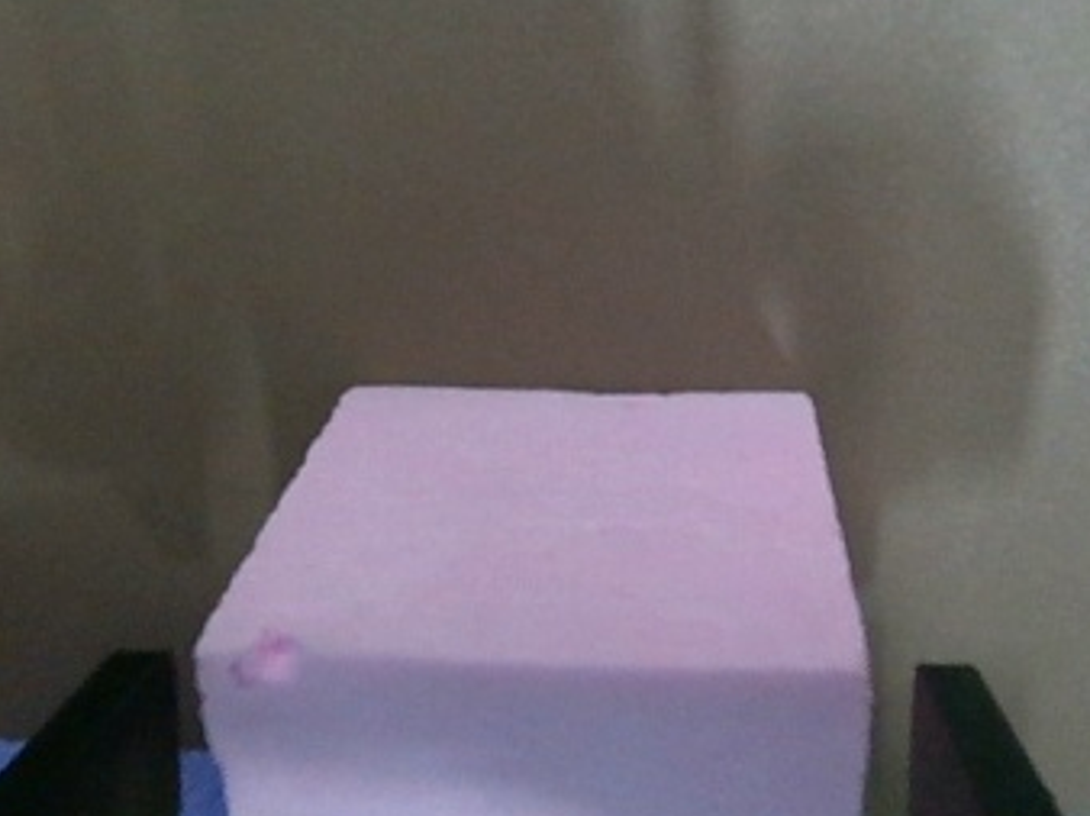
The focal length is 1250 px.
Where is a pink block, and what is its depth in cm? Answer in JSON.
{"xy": [533, 653], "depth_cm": 10.9}
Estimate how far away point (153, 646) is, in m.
0.18
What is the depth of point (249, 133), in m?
0.16
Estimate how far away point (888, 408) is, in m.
0.17
